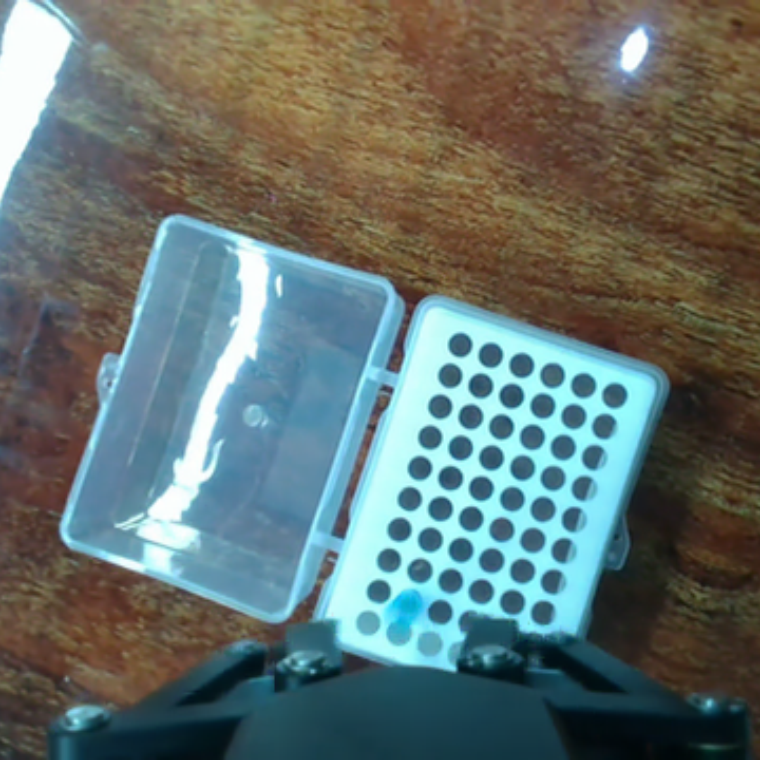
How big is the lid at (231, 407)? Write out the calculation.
True span ~ 12.7 cm
Edge pixels: (176, 582), (282, 251)
Apparent span = sqrt((282 - 176)**2 + (582 - 251)**2) = 348 px
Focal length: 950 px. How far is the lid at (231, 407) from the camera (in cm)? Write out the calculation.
Depth = focal length * true span / apparent span = 950 * 12.7 / 348 = 34.7 cm
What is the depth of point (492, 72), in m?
0.364
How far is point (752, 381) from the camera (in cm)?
36.3
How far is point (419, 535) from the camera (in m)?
0.307
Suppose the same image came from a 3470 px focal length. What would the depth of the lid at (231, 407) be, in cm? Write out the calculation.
Depth = focal length * true span / apparent span = 3470 * 12.7 / 348 = 126.6 cm
